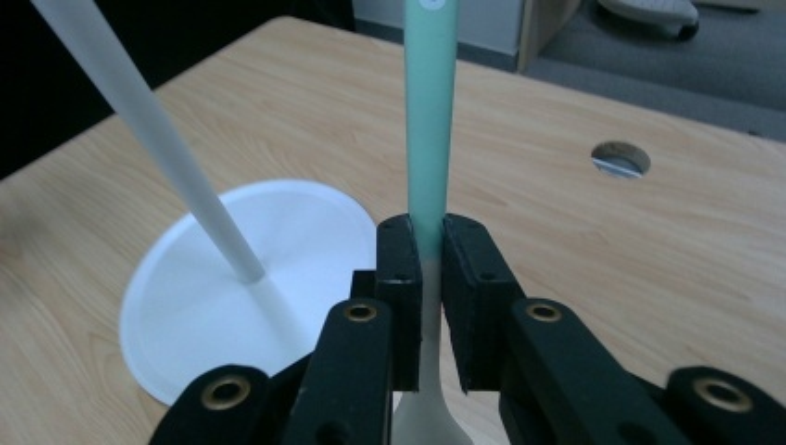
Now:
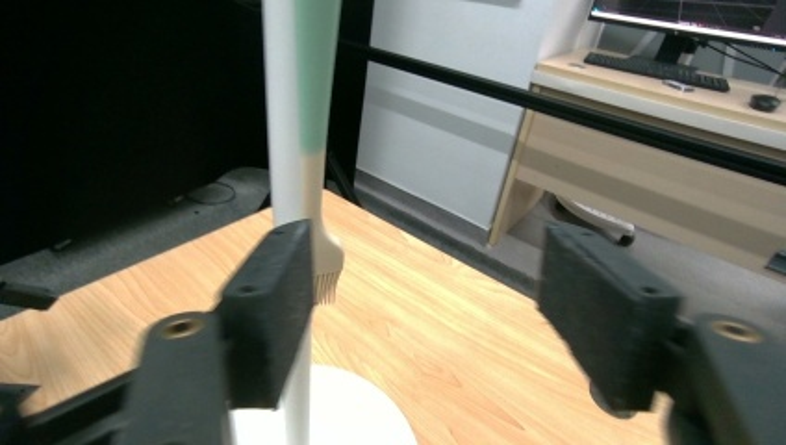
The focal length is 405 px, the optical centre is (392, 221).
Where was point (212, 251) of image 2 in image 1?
[167, 101]
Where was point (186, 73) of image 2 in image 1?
out of view
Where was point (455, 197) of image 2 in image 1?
[471, 24]
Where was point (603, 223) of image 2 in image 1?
[656, 17]
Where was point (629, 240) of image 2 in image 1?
[691, 31]
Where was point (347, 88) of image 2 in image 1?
out of view
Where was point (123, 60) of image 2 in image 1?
out of view
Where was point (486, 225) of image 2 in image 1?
[511, 49]
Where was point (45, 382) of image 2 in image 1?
[20, 240]
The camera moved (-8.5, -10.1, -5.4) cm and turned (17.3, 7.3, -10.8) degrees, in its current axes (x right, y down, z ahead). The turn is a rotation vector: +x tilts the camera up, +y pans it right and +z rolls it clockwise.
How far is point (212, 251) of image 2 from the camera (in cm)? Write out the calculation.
In image 1: (167, 101)
Lens distortion: small
Corrected for the turn = (167, 101) rotated by (-17.3, -7.3, 10.8) degrees = (127, 177)
Parallax in x = 127 − 212 = -85 px
Pixels from centre = 127 − 392 = -265 px
Depth = (focal length × move right − pixels from centre × move ahead) ÷ parallax = (405 × (-8.5) − (-265) × (-5.4)) ÷ (-85) = (-3442.5 − 1431) ÷ (-85) = -4873.5 ÷ (-85) = 57.3 cm
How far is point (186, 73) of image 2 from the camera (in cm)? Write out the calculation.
In image 1: out of view, so can't triangulate
Depth by eye ≈ 140.8 cm
